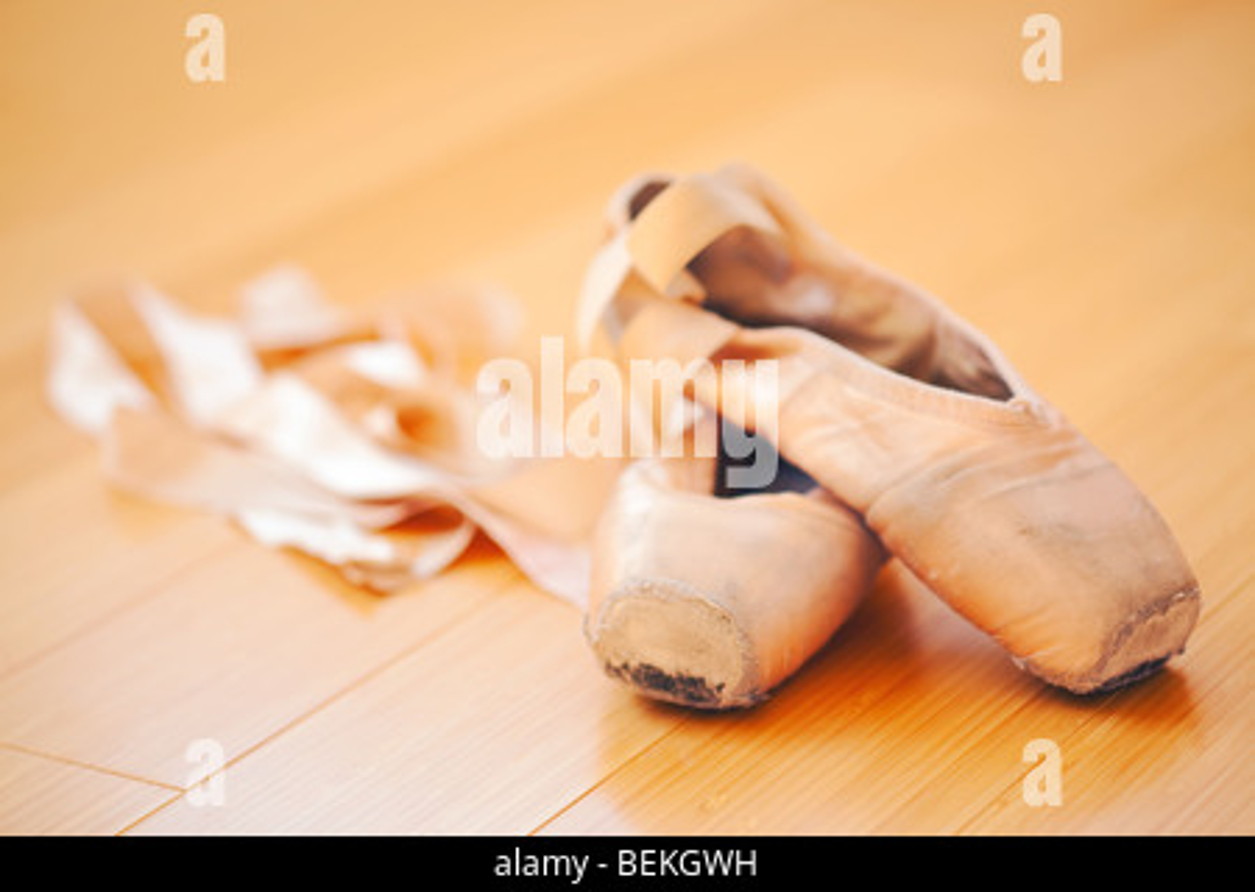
Q: Am I right that the point at (517, 723) is closer to the camera than the point at (40, 542), or not?
A: yes
Q: With the ballet pointe shoe @ (899, 425) as zero, what's the depth of the point at (1036, 238) in centimeters? Digits only.
A: 24.1
Q: What's the distance from my viewpoint to the point at (846, 280) in centimeters? Digits only.
A: 65.5
